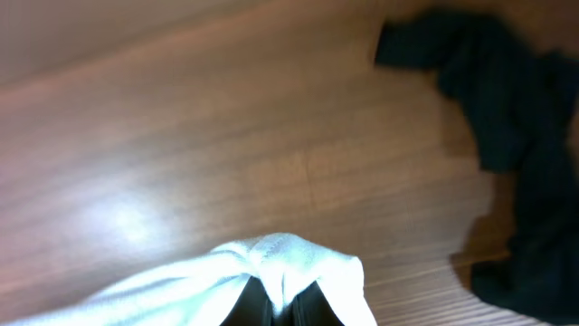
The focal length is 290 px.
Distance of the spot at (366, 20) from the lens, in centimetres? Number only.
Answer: 49
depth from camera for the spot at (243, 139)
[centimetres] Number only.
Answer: 48
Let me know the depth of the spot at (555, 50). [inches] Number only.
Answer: 17
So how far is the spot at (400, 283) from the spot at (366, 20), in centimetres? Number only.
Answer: 42
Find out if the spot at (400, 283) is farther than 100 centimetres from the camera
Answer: no
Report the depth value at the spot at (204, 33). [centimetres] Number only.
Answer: 52
